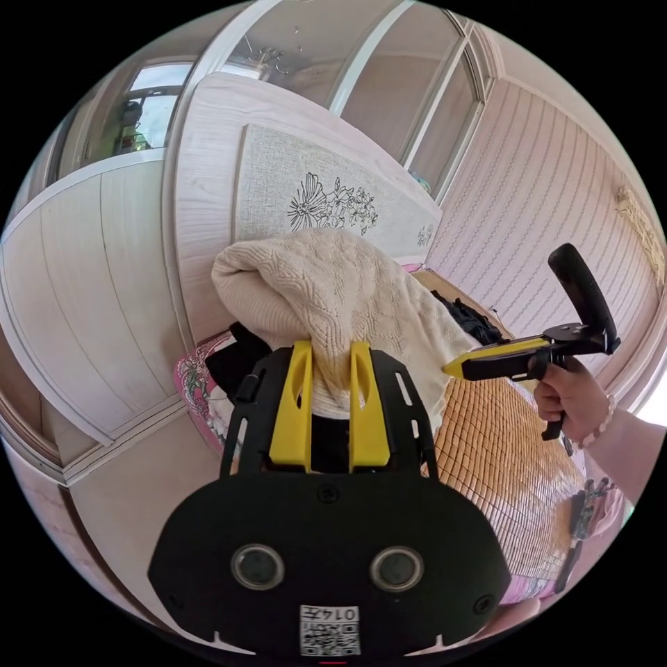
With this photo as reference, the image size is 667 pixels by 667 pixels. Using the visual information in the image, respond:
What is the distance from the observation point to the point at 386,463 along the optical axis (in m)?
0.06

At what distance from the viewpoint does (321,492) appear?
0.154 ft

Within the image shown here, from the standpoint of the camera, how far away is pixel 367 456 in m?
0.06

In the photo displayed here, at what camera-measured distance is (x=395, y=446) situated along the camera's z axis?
6.5cm

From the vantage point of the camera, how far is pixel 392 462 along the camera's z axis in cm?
6.0

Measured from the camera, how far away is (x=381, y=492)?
0.05 meters

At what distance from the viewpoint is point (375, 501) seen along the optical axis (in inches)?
1.72

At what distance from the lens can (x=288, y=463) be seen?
60mm
